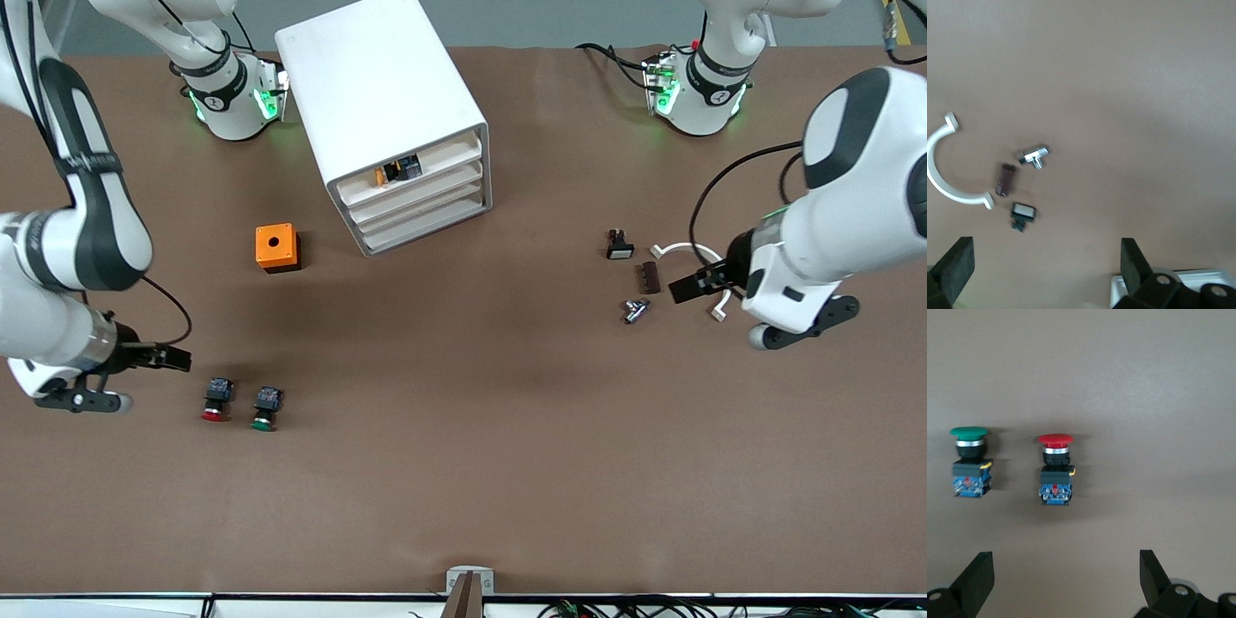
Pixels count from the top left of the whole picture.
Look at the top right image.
<question>From the fingertips, how far forward (along the gripper axis) is the brown strip at pixel 1005,179?
1) 9.7 centimeters
2) 5.2 centimeters
3) 17.8 centimeters
4) 32.9 centimeters</question>
<answer>4</answer>
<question>Could you work out how far sideways the hand has to go to line up with the brown strip at pixel 1005,179?
1) left by 10.4 centimeters
2) right by 10.4 centimeters</question>
<answer>1</answer>
<question>How much further along its pointing direction must the tool tip go to reach the level of the metal fitting at pixel 1035,156?
1) 46.6 centimeters
2) 31.5 centimeters</question>
<answer>2</answer>
<question>Compute the distance along the gripper's forward axis from the finger tips to the white curved clamp at pixel 931,169.
1) 32.2 centimeters
2) 51.6 centimeters</question>
<answer>1</answer>
<question>how much do we shift the wrist sideways to center the fingers on the small black switch at pixel 1024,213
1) left by 6.9 centimeters
2) right by 6.9 centimeters</question>
<answer>1</answer>
<question>how far ahead along the gripper direction is the small black switch at pixel 1024,213
1) 230.0 centimeters
2) 122.0 centimeters
3) 64.7 centimeters
4) 34.3 centimeters</question>
<answer>4</answer>
<question>is it lined up with the metal fitting at pixel 1035,156 within 3 centimeters or not
1) No
2) Yes</question>
<answer>1</answer>
<question>Tell me the sideways distance I'd have to cover to line up with the white curved clamp at pixel 931,169.
1) right by 24.6 centimeters
2) left by 24.6 centimeters</question>
<answer>2</answer>
